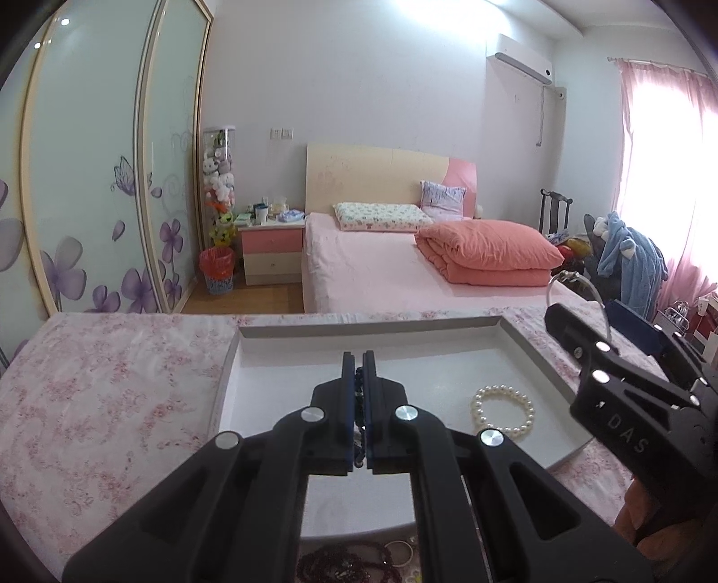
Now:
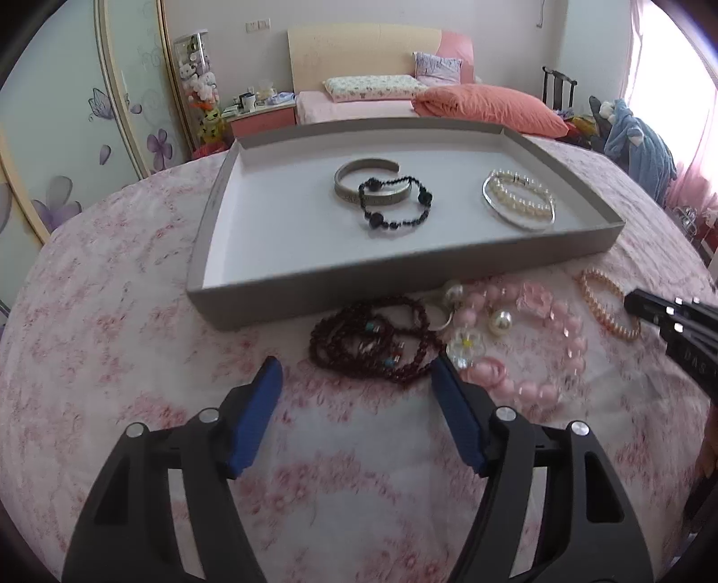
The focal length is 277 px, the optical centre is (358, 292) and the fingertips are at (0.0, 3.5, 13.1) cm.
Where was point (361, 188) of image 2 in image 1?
[354, 428]
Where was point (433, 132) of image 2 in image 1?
[431, 333]
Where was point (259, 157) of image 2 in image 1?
[258, 347]
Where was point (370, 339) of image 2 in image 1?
[344, 569]
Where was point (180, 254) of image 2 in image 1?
[181, 447]
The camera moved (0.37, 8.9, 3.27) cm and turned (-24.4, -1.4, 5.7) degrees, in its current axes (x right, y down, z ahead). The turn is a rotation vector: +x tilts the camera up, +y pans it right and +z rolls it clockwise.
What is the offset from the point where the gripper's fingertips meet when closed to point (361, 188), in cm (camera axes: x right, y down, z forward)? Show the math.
Match in image 1: (354, 428)
Lens distortion: too large to triangulate
Depth ≈ 19.0 cm
Right of the camera ≈ 0.3 cm
Down from the camera ≈ -7.5 cm
From the fingertips = (right, down, depth) - fingertips = (0.3, -7.5, 19.0) - (0.0, 3.5, 13.1) = (0.3, -11.0, 5.9) cm
Between the fingers? no
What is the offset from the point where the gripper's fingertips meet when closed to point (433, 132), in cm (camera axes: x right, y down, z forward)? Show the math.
Match in image 1: (431, 333)
Lens distortion: too large to triangulate
Depth ≈ 26.6 cm
Right of the camera ≈ 8.5 cm
Down from the camera ≈ -18.2 cm
From the fingertips = (right, down, depth) - fingertips = (8.5, -18.2, 26.6) - (0.0, 3.5, 13.1) = (8.5, -21.7, 13.5) cm
Between the fingers? no
